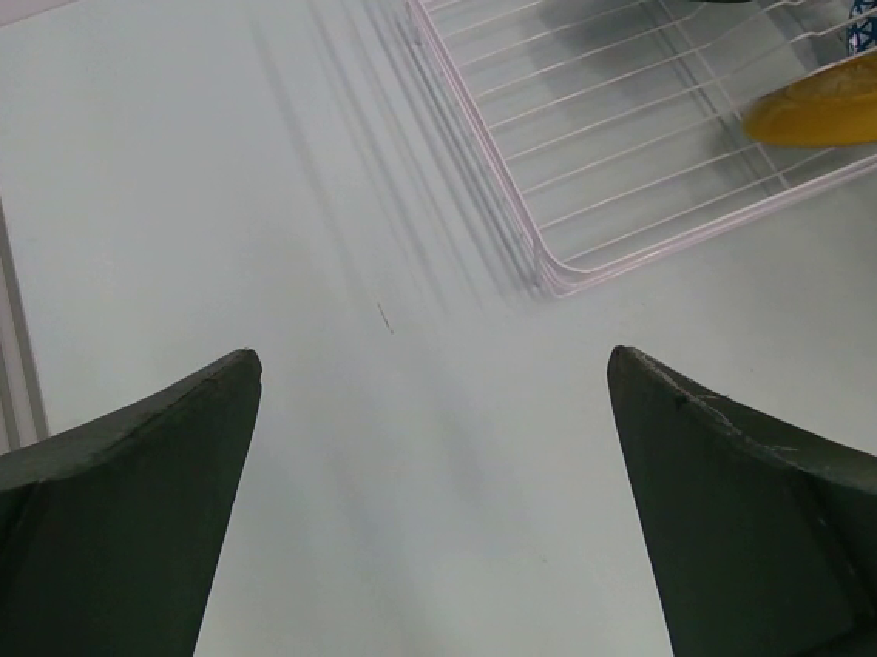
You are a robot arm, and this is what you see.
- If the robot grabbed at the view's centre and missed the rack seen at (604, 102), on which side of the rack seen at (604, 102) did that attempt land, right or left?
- Left
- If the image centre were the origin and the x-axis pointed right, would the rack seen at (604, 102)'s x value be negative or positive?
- Positive
